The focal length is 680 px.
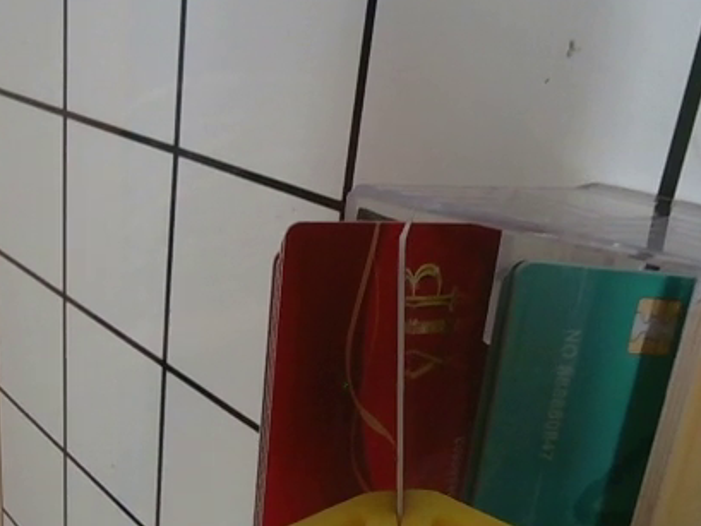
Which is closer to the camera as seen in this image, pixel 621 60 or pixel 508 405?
pixel 508 405

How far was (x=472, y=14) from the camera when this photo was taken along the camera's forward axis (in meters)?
0.18

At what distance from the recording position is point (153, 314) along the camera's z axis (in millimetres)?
319

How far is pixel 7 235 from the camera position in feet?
1.40

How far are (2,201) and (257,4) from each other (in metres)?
0.26

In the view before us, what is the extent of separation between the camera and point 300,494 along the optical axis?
145 millimetres

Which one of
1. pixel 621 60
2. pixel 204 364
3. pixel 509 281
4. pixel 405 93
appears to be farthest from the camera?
pixel 204 364

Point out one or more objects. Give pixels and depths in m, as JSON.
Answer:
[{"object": "thin credit card", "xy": [403, 362], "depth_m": 0.143}]

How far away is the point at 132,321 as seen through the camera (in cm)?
33.3

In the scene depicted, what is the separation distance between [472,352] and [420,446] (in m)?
0.02

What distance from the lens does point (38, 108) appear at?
14.68 inches

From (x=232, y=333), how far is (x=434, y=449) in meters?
0.14

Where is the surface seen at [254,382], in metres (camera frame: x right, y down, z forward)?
(-0.038, 0.048, 0.272)

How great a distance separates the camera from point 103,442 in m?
0.37

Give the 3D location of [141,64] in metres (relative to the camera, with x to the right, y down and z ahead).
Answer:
(-0.090, -0.085, 0.299)

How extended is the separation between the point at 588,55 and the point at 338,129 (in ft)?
0.28

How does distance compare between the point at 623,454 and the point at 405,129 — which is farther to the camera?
the point at 405,129

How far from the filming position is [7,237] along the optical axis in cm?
42.7
